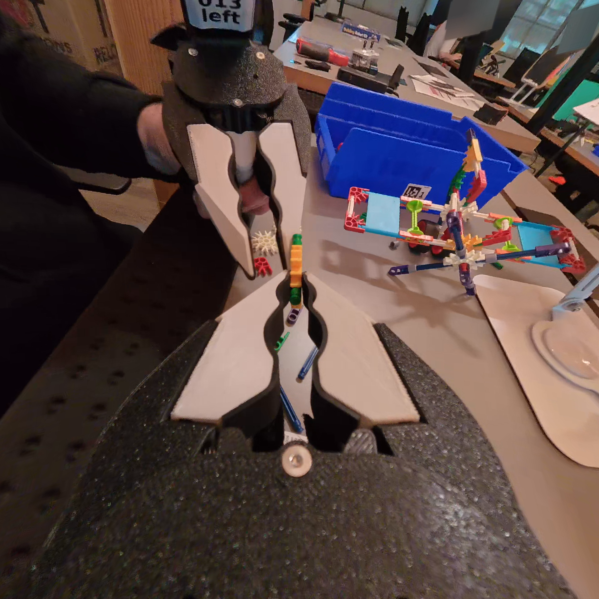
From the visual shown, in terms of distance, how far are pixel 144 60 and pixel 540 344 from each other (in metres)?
0.869

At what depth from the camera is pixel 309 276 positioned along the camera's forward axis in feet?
0.412

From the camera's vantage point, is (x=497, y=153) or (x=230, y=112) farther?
(x=497, y=153)

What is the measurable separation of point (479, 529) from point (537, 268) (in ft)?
1.666

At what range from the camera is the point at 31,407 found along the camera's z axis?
0.151 m

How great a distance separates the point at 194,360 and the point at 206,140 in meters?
0.145

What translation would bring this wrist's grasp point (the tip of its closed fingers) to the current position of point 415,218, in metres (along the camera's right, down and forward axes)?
(0.135, -0.079, 0.140)

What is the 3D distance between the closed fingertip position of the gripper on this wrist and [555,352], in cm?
32.0

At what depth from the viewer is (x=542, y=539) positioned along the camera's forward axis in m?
0.179

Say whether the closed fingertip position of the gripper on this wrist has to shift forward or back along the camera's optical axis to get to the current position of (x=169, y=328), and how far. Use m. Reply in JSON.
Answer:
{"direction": "forward", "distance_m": 0.046}

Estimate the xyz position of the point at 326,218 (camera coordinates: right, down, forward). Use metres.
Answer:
(0.039, -0.118, 0.368)

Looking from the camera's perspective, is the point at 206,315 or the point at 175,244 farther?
the point at 175,244

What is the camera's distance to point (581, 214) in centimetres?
192.0

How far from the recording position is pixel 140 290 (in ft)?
0.698

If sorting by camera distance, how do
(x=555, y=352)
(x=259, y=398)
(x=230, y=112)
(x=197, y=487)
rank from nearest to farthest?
(x=197, y=487)
(x=259, y=398)
(x=230, y=112)
(x=555, y=352)

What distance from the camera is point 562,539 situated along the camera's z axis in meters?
0.182

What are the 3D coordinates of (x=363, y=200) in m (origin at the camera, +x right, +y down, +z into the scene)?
(0.078, -0.120, 0.303)

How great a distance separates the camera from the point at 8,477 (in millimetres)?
131

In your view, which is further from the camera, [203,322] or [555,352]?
[555,352]

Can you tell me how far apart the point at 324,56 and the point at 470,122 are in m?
0.504

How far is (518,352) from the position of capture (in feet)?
0.918

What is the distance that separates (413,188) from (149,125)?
360 mm

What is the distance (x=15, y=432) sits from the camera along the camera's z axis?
0.468 feet

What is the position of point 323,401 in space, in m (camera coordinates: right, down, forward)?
(0.007, 0.029, 0.072)

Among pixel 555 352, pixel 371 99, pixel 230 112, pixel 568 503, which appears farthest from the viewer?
pixel 371 99

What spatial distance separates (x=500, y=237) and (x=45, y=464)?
392mm

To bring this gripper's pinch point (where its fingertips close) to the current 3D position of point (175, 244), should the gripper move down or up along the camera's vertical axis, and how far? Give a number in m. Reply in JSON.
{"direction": "up", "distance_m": 0.041}
